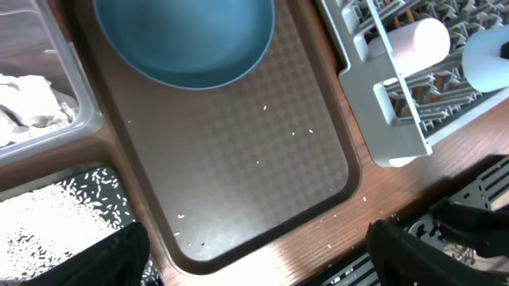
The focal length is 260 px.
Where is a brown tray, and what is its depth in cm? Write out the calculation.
Pixel: (244, 160)
Opposite edges: (123, 142), (323, 62)
Span in pixels = √((323 - 123)² + (142 - 62)²) = 215 px
Real span ≈ 29.8 cm
Depth = focal length × real span / span in pixels = 260 × 29.8 / 215 = 36.0 cm
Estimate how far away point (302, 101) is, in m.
0.384
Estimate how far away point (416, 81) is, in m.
0.357
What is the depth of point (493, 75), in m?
0.308
